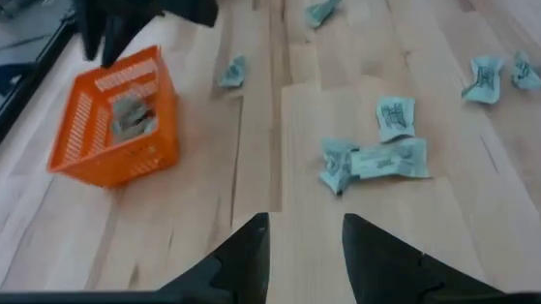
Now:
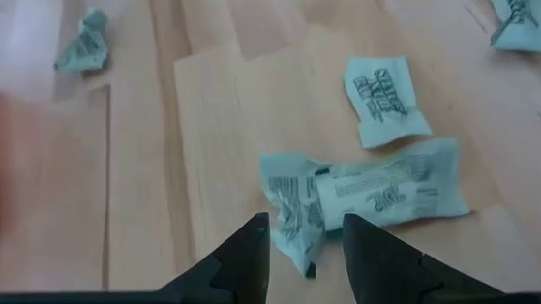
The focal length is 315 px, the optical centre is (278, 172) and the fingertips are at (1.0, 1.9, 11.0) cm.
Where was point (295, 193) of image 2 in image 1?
[339, 158]
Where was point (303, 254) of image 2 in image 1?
[337, 183]
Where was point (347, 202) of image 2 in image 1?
[364, 163]
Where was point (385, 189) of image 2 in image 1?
[384, 159]
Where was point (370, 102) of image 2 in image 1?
[387, 118]
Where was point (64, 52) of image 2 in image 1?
[219, 75]
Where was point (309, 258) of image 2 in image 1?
[340, 186]
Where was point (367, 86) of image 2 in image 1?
[387, 110]
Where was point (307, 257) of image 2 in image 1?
[339, 185]
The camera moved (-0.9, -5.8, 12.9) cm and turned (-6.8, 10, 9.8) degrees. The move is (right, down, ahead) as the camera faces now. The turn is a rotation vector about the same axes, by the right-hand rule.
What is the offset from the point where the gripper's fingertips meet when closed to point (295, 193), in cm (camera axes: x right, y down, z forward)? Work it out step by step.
In image 1: (339, 158)
Lens distortion: small
Corrected for the turn = (339, 158) rotated by (6.8, -10, -9.8) degrees = (277, 115)
Shift in y = 115 - 193 = -78 px
Pixels from centre = 115 - 172 = -57 px
Depth = (focal length * move down - pixels from centre * move ahead) / shift = (315 * (-5.8) - (-57) * 12.9) / (-78) = (-1827 - (-735.3)) / (-78) = -1091.7 / (-78) = 14.0 cm
Right of the camera = (x - centre x) * depth / focal length = (295 - 278) * 14.0 / 315 = 0.8 cm
Down from the camera = (y - centre y) * depth / focal length = (193 - 172) * 14.0 / 315 = 0.9 cm
Offset = (right, down, depth) - fingertips = (0.8, 0.9, 14.0) - (1.0, 1.9, 11.0) = (-0.2, -1.0, 3.0) cm
Between the fingers? no
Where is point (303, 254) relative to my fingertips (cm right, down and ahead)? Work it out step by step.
In image 1: (337, 183)
Lens distortion: small
Corrected for the turn = (337, 183) rotated by (6.8, -10, -9.8) degrees = (279, 140)
Shift in y = 140 - 254 = -114 px
Pixels from centre = 140 - 172 = -32 px
Depth = (focal length * move down - pixels from centre * move ahead) / shift = (315 * (-5.8) - (-32) * 12.9) / (-114) = (-1827 - (-412.8)) / (-114) = -1414.2 / (-114) = 12.4 cm
Right of the camera = (x - centre x) * depth / focal length = (303 - 278) * 12.4 / 315 = 1.0 cm
Down from the camera = (y - centre y) * depth / focal length = (254 - 172) * 12.4 / 315 = 3.2 cm
Offset = (right, down, depth) - fingertips = (1.0, 3.2, 12.4) - (1.0, 1.9, 11.0) = (0.0, 1.3, 1.4) cm
Between the fingers? no
